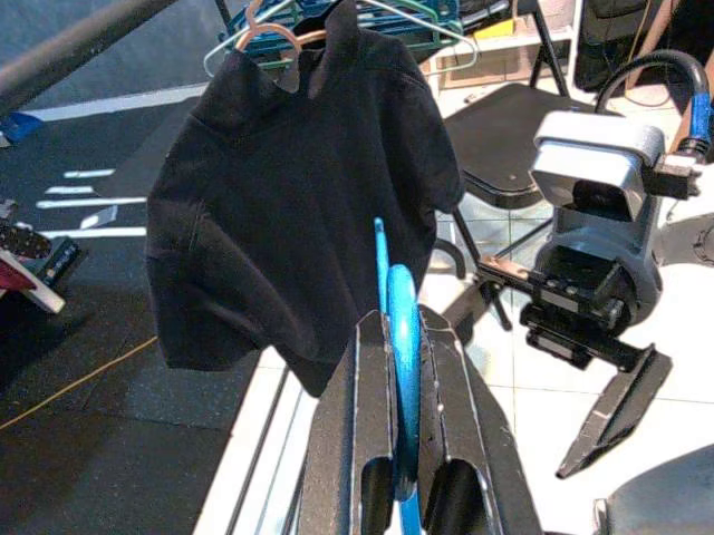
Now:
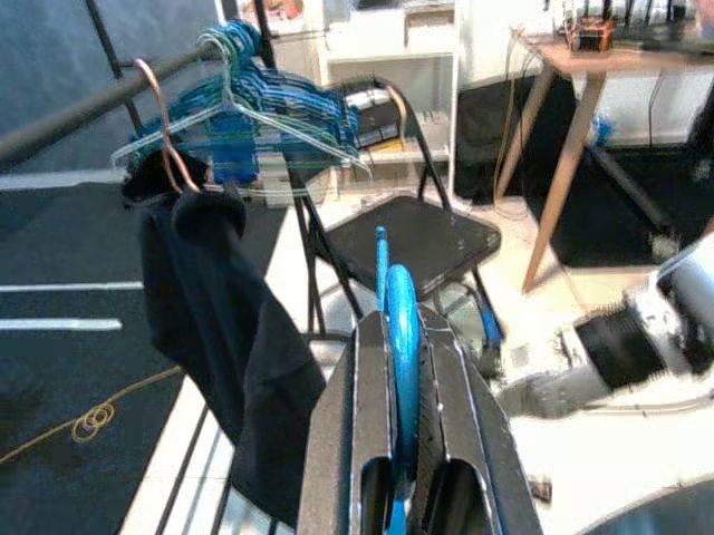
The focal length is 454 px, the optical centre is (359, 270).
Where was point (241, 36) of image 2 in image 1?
out of view
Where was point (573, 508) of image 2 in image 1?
[694, 430]
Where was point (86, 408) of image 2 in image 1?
hidden
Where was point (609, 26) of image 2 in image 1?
out of view
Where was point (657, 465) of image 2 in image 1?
out of view
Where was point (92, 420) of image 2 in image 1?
hidden
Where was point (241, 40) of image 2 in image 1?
out of view
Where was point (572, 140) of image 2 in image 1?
out of view
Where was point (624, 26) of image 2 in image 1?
out of view
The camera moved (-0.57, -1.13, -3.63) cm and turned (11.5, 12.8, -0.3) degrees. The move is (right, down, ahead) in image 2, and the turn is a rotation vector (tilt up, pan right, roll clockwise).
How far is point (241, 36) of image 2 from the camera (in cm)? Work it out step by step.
In image 1: out of view, so can't triangulate
Depth ~ 56.1 cm
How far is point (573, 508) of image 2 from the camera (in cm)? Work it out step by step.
In image 1: (694, 430)
Lens distortion: small
Corrected for the turn = (694, 430) rotated by (-11.5, -12.8, 0.3) degrees = (578, 514)
Parallax in y = 514 - 508 = 6 px, too small to triangulate
Depth ~ 92.7 cm
